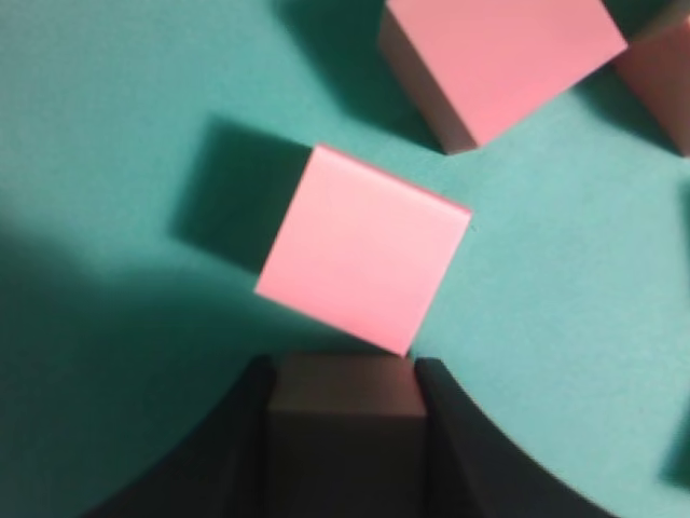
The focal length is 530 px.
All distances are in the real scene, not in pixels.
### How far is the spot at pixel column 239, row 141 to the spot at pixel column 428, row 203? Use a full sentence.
Between the spot at pixel column 239, row 141 and the spot at pixel column 428, row 203, the distance is 5.1 cm.

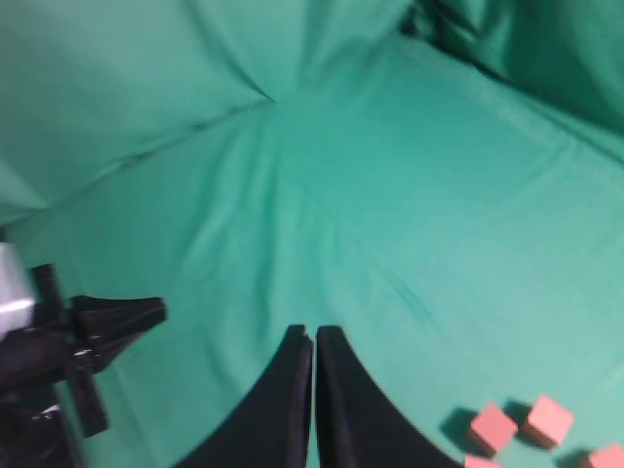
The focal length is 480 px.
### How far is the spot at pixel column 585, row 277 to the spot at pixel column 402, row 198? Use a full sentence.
Between the spot at pixel column 585, row 277 and the spot at pixel column 402, row 198, the distance is 23.5 cm.

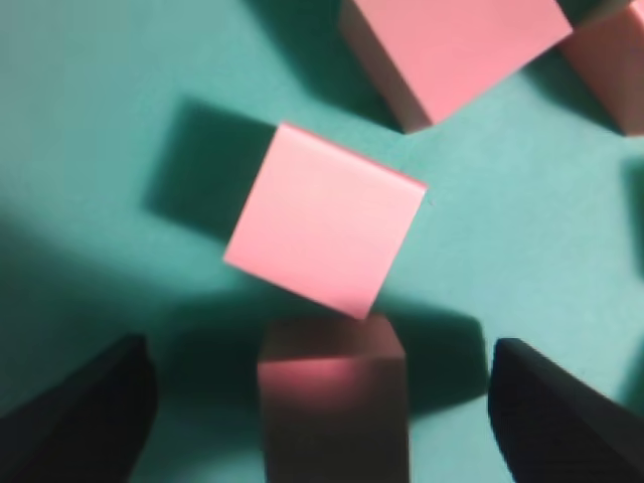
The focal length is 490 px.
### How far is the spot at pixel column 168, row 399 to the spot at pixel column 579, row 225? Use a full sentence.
Between the spot at pixel column 168, row 399 and the spot at pixel column 579, row 225, the distance is 10.7 cm.

